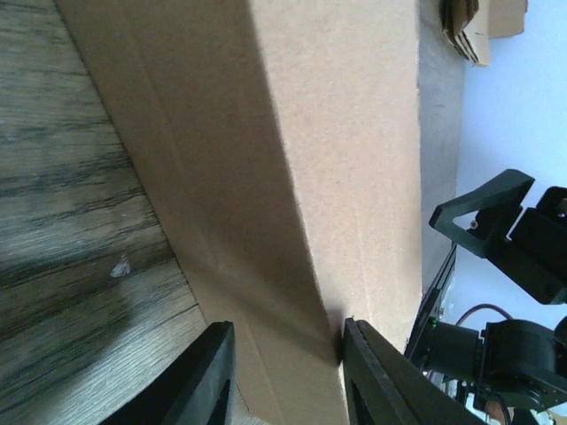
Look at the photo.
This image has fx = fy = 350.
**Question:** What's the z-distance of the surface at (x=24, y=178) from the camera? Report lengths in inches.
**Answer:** 3 inches

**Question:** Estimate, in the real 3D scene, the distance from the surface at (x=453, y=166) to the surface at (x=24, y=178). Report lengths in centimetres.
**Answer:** 60 centimetres

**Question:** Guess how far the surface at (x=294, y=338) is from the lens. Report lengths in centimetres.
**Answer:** 9 centimetres

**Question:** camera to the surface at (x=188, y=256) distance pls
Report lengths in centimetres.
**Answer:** 10 centimetres

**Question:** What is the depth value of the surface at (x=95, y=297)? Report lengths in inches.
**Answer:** 3 inches

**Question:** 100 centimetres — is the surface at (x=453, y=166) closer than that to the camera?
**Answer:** Yes

